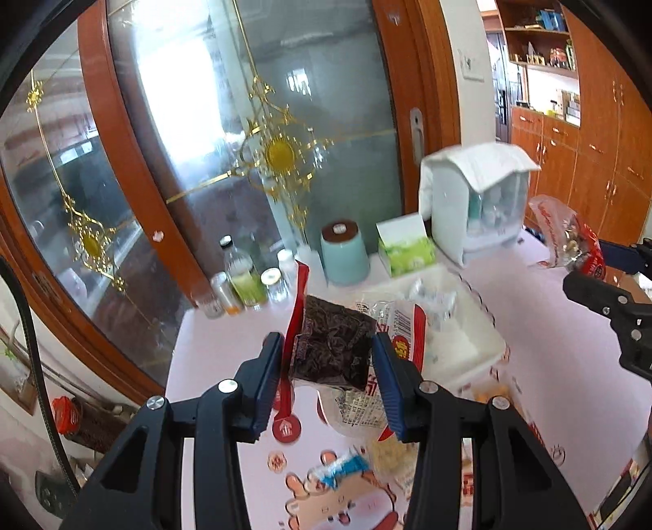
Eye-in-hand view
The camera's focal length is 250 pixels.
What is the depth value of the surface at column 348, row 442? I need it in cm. 35.0 cm
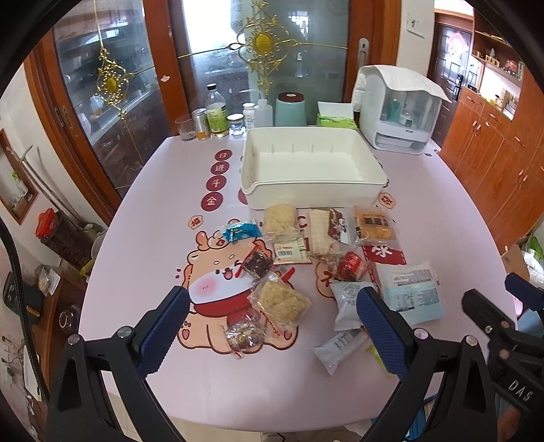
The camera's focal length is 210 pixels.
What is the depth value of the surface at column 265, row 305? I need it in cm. 30.3 cm
